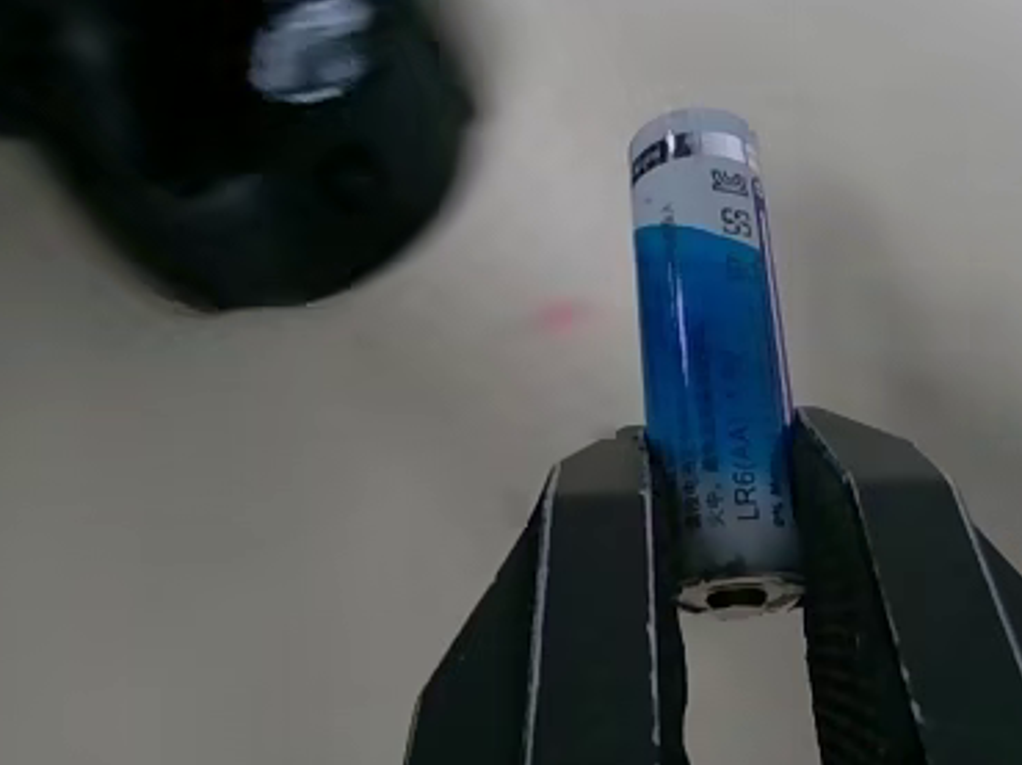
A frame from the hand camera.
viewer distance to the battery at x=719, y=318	10 centimeters
